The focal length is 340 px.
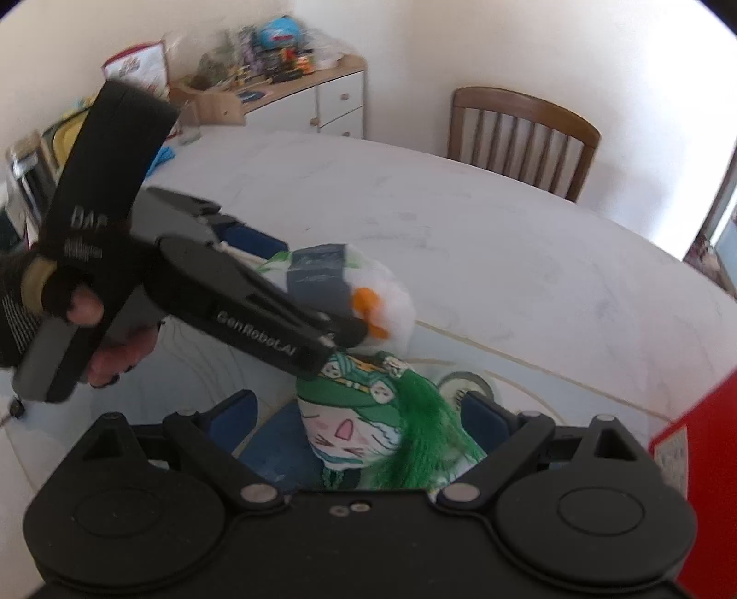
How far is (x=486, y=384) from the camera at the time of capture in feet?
0.680

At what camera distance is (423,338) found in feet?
0.835

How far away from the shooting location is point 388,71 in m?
0.943

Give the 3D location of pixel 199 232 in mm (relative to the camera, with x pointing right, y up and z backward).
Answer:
(-85, 43, -162)

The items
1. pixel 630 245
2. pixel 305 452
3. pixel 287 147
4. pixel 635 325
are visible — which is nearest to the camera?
pixel 305 452

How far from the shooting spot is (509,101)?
781 millimetres

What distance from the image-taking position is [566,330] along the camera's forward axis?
0.258 m

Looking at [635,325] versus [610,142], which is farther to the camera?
[610,142]

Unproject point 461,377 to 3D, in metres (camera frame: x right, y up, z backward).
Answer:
(0.065, -0.041, -0.214)

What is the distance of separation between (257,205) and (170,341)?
0.203 m

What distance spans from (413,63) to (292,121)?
0.494 m

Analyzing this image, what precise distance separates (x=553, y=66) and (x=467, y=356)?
1016mm

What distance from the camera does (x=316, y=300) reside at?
21.9cm

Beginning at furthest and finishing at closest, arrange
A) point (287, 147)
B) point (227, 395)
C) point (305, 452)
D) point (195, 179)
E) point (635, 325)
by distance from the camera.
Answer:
point (287, 147)
point (195, 179)
point (635, 325)
point (227, 395)
point (305, 452)

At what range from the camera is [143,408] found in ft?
0.688

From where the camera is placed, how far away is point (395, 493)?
5.7 cm

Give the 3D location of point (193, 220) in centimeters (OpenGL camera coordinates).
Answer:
(-9.5, 5.3, -17.2)

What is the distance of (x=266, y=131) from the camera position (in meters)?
0.559

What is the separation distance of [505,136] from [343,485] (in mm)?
1068

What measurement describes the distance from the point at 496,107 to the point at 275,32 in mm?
753

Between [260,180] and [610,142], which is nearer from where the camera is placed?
[260,180]

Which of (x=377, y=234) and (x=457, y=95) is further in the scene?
(x=457, y=95)

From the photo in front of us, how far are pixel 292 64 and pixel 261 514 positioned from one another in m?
1.108
